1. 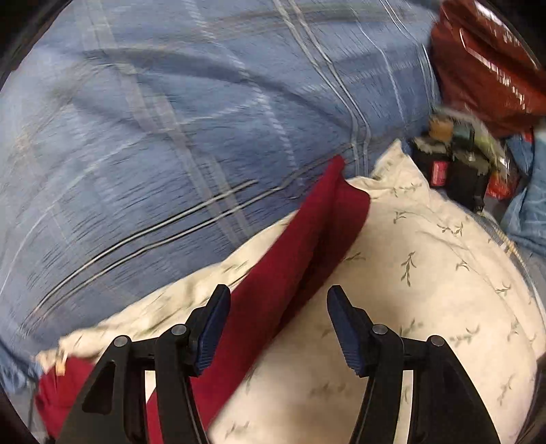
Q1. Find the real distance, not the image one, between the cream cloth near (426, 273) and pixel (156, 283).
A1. approximately 24.6 centimetres

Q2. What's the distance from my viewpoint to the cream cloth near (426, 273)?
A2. approximately 13.4 centimetres

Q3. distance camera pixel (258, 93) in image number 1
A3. approximately 11.9 centimetres

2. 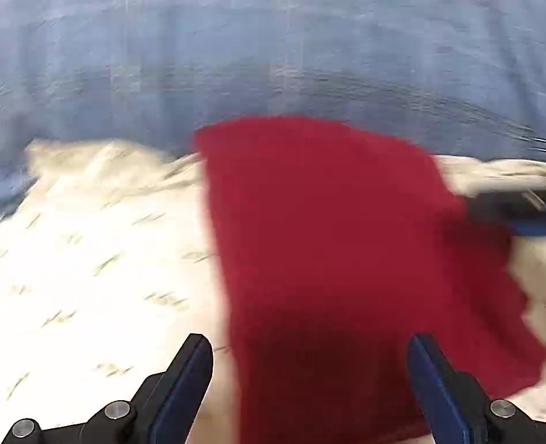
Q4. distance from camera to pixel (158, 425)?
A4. approximately 7.4 centimetres

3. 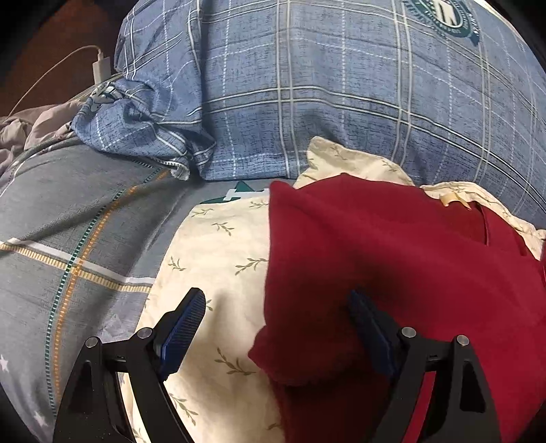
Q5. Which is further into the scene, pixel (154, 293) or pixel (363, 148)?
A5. pixel (363, 148)

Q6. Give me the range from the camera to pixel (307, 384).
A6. approximately 8.2 centimetres

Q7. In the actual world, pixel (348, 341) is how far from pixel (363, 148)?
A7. approximately 21.7 centimetres

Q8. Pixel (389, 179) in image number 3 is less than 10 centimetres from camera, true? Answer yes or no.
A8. no

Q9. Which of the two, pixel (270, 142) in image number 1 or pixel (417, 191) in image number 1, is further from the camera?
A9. pixel (417, 191) in image number 1

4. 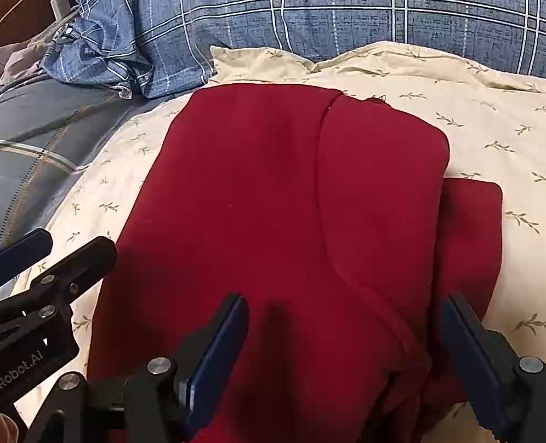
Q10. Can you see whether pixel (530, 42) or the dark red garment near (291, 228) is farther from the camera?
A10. pixel (530, 42)

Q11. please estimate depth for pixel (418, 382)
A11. approximately 10.8 centimetres

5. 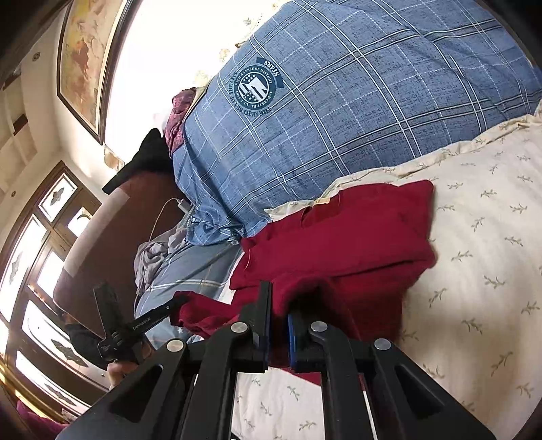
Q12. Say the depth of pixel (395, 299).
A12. approximately 18.0 centimetres

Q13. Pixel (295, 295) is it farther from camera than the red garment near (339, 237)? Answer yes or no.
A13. no

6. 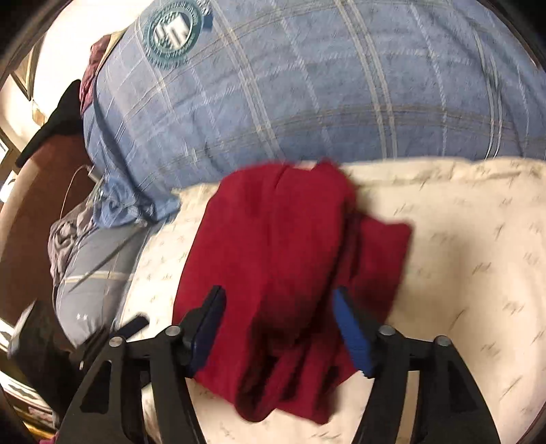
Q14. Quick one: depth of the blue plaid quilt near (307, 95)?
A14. approximately 21.3 centimetres

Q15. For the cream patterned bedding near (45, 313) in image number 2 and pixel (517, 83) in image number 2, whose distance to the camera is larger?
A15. pixel (517, 83) in image number 2

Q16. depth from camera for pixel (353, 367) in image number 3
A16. approximately 8.2 centimetres

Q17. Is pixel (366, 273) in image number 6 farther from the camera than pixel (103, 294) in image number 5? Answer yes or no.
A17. no

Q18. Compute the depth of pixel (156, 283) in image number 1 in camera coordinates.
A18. approximately 18.4 centimetres

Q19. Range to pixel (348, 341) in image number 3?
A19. approximately 8.9 centimetres

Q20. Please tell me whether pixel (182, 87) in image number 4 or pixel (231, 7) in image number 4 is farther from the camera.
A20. pixel (182, 87) in image number 4

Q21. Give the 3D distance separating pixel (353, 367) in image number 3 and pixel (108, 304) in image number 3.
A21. approximately 20.6 centimetres

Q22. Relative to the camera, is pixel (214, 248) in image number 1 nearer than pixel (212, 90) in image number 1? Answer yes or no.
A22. no

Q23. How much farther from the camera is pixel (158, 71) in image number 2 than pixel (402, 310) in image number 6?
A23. 13.7 centimetres

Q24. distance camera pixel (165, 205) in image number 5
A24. approximately 79.2 centimetres

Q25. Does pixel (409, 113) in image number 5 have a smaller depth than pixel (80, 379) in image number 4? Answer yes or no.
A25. no

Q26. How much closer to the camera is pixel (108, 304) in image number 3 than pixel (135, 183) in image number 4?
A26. 17.9 centimetres

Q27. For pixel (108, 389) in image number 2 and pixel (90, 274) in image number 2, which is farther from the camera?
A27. pixel (90, 274) in image number 2

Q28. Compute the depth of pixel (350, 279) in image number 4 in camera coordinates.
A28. approximately 13.4 centimetres

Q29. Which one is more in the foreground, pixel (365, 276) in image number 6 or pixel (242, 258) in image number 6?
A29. pixel (365, 276) in image number 6

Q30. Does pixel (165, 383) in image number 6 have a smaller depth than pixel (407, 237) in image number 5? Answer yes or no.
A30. yes

